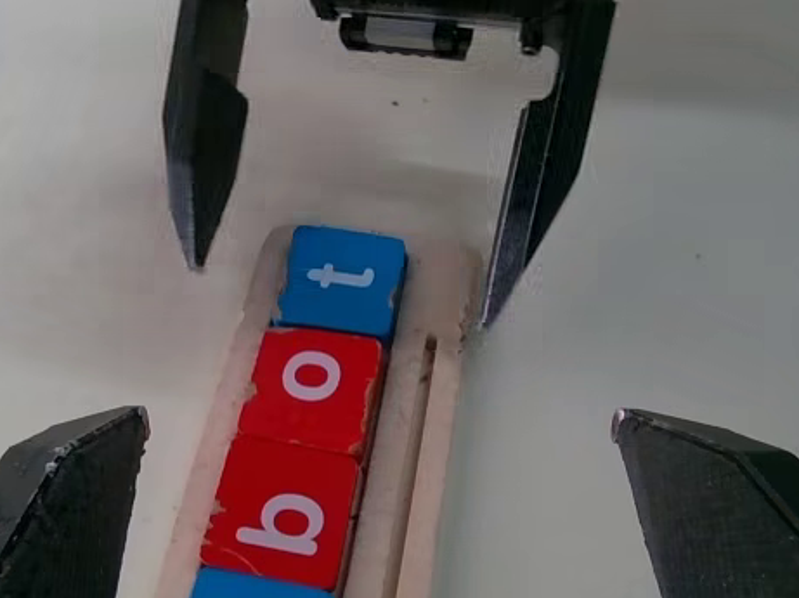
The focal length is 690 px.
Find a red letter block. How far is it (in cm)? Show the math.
Location: (314, 378)
Endpoints: (253, 375), (374, 399)
Apparent size = √((374 − 253)² + (399 − 375)²) = 123 px
True size ≈ 3.1 cm
Depth = focal length × true size ÷ apparent size = 690 × 3.1 ÷ 123 = 17.4 cm
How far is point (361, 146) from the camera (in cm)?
21.8
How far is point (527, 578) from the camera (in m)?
0.154
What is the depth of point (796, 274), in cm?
18.5
